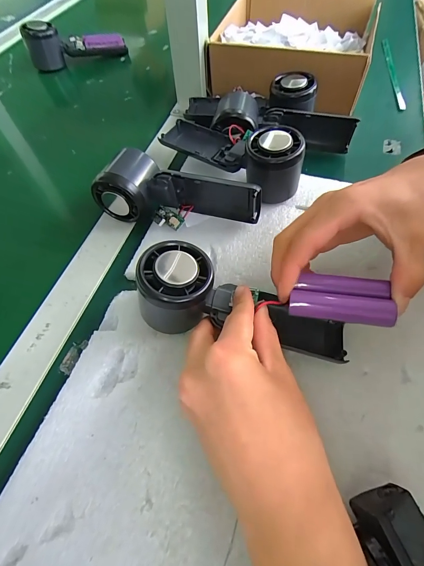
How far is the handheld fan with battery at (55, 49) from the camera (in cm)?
50.7
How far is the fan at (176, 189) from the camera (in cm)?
29.4
